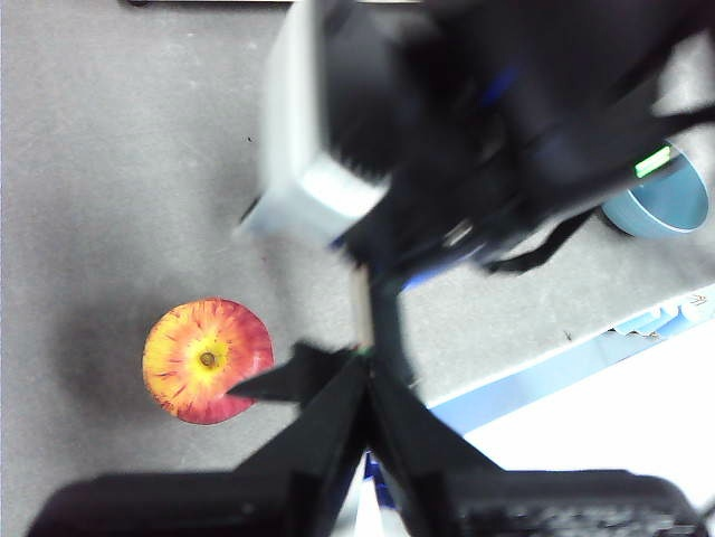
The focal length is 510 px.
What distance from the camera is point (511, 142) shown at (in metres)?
0.153

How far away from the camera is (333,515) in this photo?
8.2 cm

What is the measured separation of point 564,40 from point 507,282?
0.341m

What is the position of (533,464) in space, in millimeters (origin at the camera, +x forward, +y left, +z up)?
(406, -133, -156)

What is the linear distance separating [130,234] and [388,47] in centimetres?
27.7

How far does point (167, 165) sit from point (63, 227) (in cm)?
8.6

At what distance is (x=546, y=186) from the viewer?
152mm

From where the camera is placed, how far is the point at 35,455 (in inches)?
11.52

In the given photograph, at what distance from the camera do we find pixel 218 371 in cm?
28.2

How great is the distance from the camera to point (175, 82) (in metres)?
0.424

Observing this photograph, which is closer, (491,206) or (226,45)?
(491,206)

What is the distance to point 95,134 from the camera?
382mm

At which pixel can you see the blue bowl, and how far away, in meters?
(661,201), 0.555 meters

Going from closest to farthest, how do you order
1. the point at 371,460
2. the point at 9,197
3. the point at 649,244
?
the point at 371,460 → the point at 9,197 → the point at 649,244

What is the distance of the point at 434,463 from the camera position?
3.12 inches

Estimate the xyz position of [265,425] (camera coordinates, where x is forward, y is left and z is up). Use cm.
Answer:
(34.3, 6.8, -10.5)

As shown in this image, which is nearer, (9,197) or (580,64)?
(580,64)

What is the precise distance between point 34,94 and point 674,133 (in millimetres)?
417
